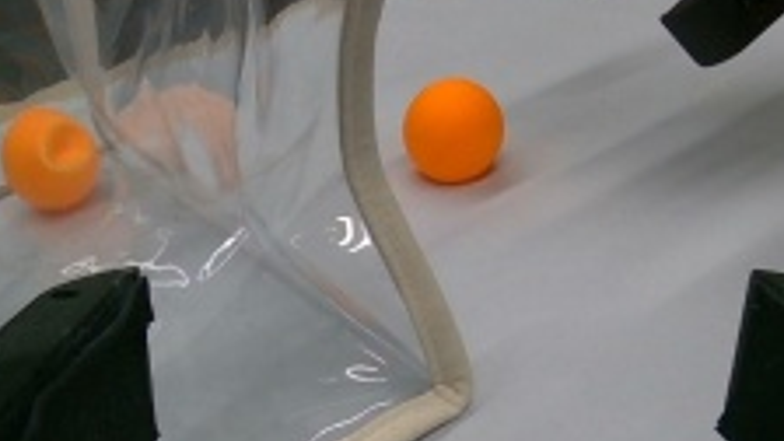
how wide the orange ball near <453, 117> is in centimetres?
3.8 cm
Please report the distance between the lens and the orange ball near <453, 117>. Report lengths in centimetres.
28.9 cm
